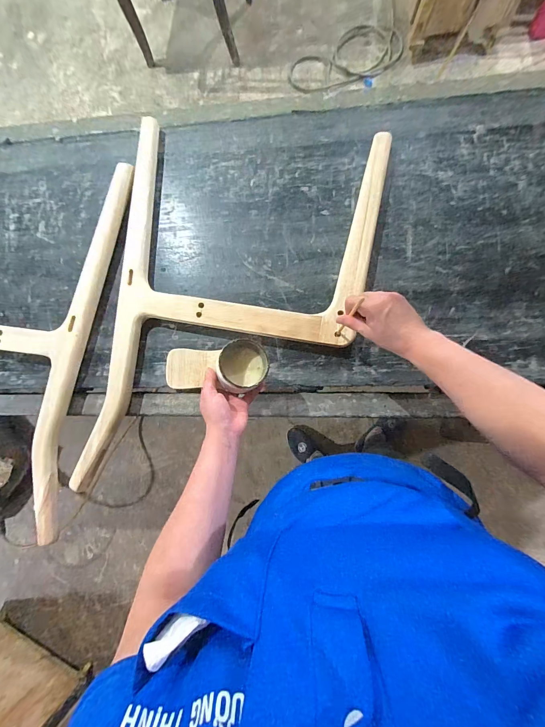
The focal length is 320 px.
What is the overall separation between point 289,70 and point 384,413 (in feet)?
5.344

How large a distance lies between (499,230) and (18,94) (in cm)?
232.1

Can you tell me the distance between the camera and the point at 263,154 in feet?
2.188

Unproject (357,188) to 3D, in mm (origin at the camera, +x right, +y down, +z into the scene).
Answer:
(171, -353, 635)

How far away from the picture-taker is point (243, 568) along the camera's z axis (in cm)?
22.4

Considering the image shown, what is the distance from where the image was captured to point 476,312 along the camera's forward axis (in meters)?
0.588

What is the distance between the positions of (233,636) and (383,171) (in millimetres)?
715

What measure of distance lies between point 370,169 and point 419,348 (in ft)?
1.352

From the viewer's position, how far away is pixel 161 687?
0.597 feet

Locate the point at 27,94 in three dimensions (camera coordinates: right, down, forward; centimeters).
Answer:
(-125.7, -137.6, 161.9)

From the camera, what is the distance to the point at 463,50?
1297 millimetres

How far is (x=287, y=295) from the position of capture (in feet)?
2.084

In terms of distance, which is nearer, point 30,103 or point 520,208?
point 520,208

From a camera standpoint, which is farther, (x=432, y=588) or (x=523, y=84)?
(x=523, y=84)

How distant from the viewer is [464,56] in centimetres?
131.6

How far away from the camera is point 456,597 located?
0.635ft

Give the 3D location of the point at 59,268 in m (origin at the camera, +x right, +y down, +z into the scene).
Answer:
(-0.472, -0.210, 0.699)

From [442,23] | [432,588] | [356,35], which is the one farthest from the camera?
[356,35]

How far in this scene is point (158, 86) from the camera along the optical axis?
1.538 meters

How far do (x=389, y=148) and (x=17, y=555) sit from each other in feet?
6.414

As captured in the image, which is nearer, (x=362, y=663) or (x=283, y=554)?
(x=362, y=663)

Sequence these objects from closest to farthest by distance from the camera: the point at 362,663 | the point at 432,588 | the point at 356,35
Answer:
1. the point at 362,663
2. the point at 432,588
3. the point at 356,35

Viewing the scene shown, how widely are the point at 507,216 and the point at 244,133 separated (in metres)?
0.553
